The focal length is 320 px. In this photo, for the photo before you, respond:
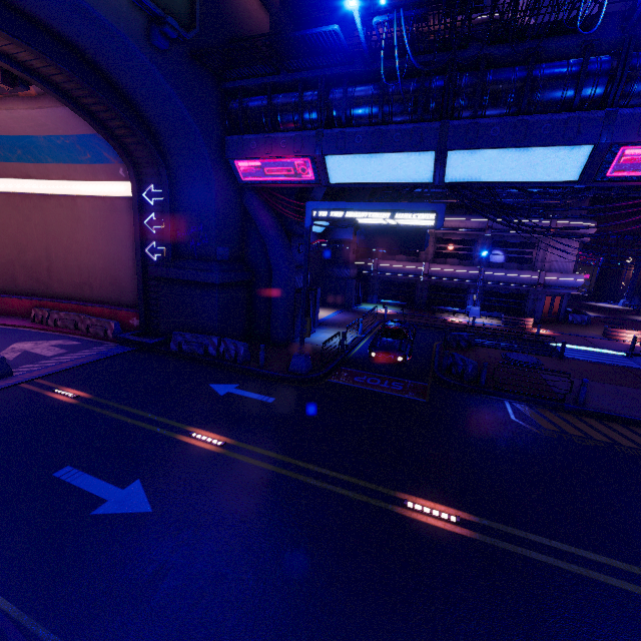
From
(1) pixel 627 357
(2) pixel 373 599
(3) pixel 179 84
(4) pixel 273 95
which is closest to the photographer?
(2) pixel 373 599

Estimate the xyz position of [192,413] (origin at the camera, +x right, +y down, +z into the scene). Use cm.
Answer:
(-427, 310, 1072)

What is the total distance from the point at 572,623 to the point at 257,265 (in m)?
16.9

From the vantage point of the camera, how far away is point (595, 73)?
10.3m

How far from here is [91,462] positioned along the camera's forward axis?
810cm

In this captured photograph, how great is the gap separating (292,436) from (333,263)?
78.0 ft

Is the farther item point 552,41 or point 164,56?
point 164,56

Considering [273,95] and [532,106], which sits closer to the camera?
[532,106]

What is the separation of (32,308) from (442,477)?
78.9 ft

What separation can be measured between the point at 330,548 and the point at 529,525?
4493 millimetres

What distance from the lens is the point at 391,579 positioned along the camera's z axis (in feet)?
18.6

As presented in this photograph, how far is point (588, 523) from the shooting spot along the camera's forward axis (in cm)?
721

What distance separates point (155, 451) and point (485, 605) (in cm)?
804

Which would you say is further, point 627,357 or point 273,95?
point 627,357

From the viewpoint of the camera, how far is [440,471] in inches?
340

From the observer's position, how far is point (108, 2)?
9.84 metres

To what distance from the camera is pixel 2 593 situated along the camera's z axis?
507 cm

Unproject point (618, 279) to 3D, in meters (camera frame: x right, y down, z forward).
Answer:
(48.11, -6.55, 51.75)

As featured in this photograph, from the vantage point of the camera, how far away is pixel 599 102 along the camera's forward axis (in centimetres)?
1061

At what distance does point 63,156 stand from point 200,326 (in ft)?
39.8

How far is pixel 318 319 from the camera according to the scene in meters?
24.9

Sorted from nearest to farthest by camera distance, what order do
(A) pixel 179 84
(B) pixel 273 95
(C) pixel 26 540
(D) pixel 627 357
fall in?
(C) pixel 26 540 < (A) pixel 179 84 < (B) pixel 273 95 < (D) pixel 627 357

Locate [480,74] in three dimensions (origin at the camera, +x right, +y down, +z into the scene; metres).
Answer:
(5.60, -8.62, 11.23)
